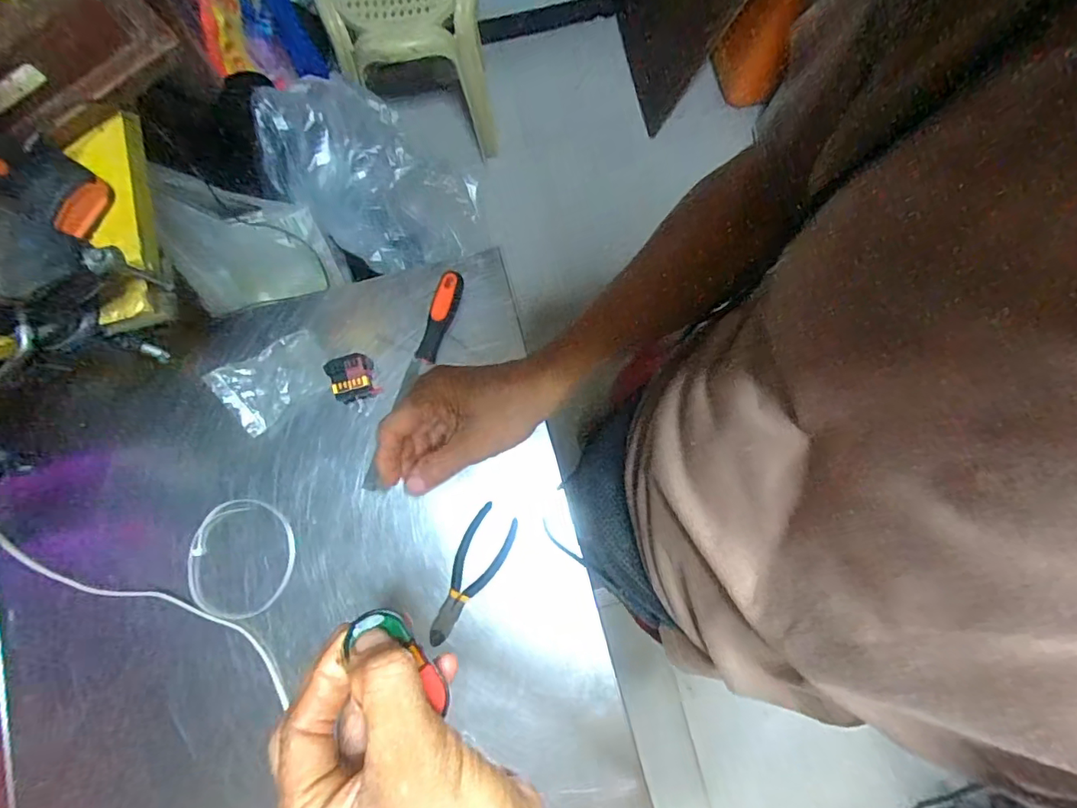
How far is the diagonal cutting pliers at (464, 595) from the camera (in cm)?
57.2
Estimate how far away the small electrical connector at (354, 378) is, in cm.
58.4
